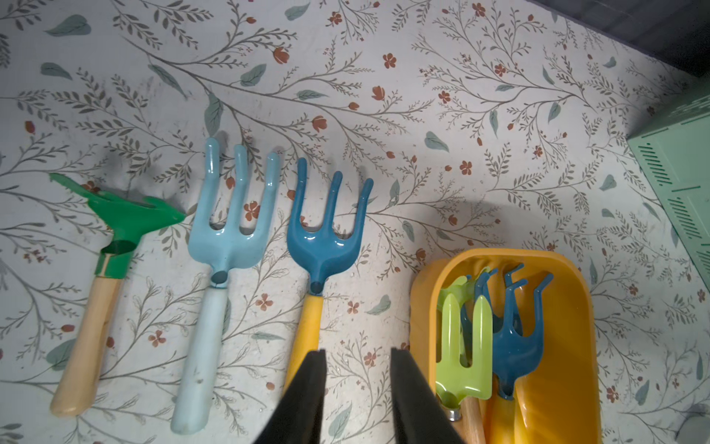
<question>To narrow the gap between the dark blue hand rake located at (515, 346) and the green rake located at (119, 219) by nudging only the green rake located at (119, 219), which side of the green rake located at (119, 219) do you touch, right or left, in the camera's view?
A) left
B) right</question>
<answer>A) left</answer>
<question>To tow the light blue fork located at (230, 230) further from the centre of the photo, which side of it should the rope be tied to, right or left?
A) left
B) right</question>
<answer>A) left</answer>
<question>If the arm must stay on the far side of the dark blue hand rake located at (515, 346) from the green rake located at (119, 219), which side of the dark blue hand rake located at (515, 346) should it be on, right or left?
A) left
B) right</question>
<answer>B) right</answer>
